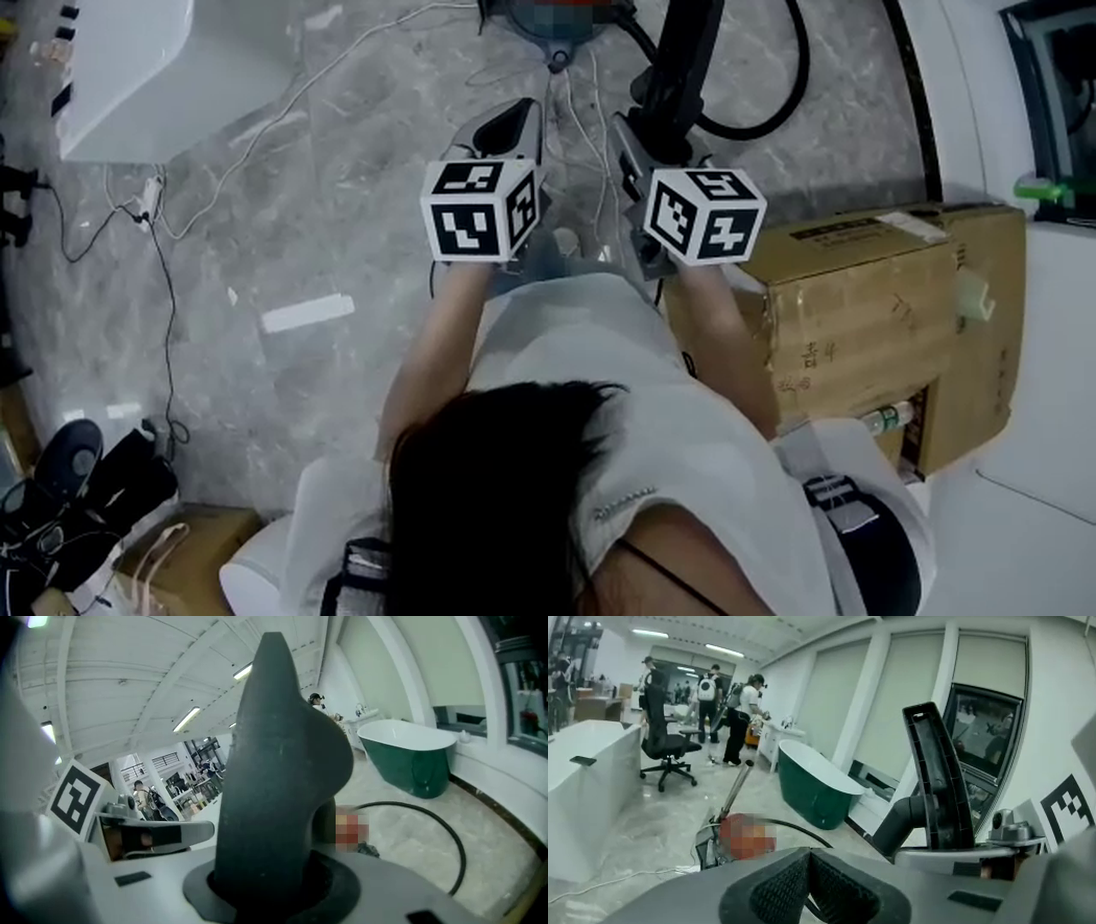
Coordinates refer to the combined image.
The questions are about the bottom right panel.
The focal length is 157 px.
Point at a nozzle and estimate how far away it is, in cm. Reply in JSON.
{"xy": [939, 781], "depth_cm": 13.7}
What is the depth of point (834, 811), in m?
1.535
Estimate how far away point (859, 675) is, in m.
2.085
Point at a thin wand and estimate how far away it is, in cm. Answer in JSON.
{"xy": [731, 790], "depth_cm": 57.4}
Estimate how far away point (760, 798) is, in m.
1.816
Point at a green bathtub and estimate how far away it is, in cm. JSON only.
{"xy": [822, 785], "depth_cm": 147.3}
